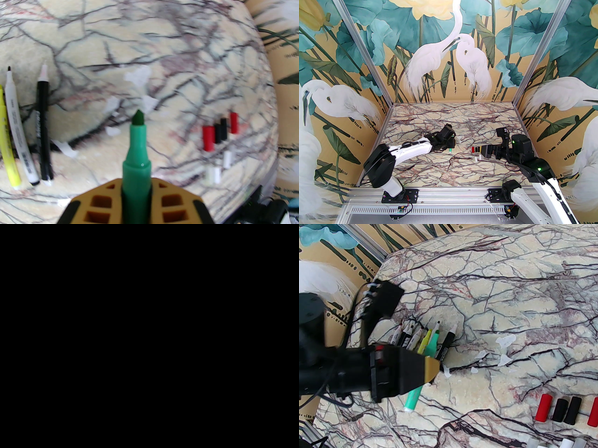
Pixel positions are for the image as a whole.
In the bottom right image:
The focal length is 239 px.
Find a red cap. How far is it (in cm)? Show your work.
Pixel: (543, 407)
Opposite edges: (539, 422), (548, 393)
Size in the image = √((548 - 539)² + (422 - 393)²) = 30 px
Real size ≈ 4.0 cm
Depth = focal length · real size / size in the image = 239 · 4.0 / 30 = 31.9 cm
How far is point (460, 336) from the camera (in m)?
0.457
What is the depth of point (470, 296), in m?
0.486
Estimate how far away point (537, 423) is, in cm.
31.4
